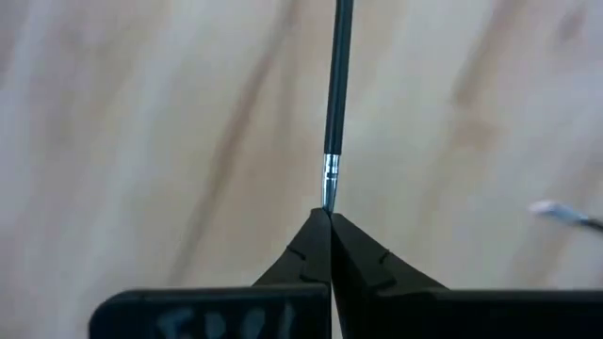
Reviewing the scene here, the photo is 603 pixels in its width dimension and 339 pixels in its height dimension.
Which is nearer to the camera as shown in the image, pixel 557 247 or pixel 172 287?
pixel 172 287

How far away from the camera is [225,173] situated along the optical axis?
0.140m

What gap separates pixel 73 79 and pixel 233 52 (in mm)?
63

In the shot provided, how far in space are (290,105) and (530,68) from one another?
137 mm

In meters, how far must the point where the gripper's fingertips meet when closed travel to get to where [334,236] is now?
0.024

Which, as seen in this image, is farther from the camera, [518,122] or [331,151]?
[518,122]

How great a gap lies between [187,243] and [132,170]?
41mm

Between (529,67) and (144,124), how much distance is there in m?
0.199

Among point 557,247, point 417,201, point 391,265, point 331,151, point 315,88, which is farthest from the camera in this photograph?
point 557,247

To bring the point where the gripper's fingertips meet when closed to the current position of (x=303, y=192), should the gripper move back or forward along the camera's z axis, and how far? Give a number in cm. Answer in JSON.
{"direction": "forward", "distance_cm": 4.1}

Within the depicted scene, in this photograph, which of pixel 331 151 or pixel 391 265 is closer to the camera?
pixel 391 265

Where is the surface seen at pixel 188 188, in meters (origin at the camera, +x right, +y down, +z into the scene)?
(-0.052, 0.007, 0.137)

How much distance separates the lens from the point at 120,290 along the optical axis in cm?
13.9

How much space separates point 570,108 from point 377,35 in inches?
5.16

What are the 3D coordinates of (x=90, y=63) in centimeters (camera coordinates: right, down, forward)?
(-8.4, -4.3, 11.9)

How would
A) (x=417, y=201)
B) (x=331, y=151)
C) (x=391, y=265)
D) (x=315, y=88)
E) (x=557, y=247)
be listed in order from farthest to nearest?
1. (x=557, y=247)
2. (x=417, y=201)
3. (x=315, y=88)
4. (x=331, y=151)
5. (x=391, y=265)

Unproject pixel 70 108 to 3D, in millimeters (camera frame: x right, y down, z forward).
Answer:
(-93, -25, 120)

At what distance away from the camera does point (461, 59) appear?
15.6 cm

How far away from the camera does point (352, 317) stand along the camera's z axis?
0.074 m

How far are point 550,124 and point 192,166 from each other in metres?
0.201

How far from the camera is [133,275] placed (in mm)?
139

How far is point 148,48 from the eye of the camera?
12.3cm

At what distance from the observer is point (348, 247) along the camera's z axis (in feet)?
0.254

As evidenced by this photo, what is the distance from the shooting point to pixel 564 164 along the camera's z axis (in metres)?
0.186

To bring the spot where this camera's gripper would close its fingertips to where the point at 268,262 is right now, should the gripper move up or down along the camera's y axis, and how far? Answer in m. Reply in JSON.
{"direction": "down", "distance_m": 0.026}

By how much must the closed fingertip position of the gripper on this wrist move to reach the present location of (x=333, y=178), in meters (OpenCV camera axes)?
(0.000, -0.017, 0.001)

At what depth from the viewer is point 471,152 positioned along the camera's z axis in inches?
6.64
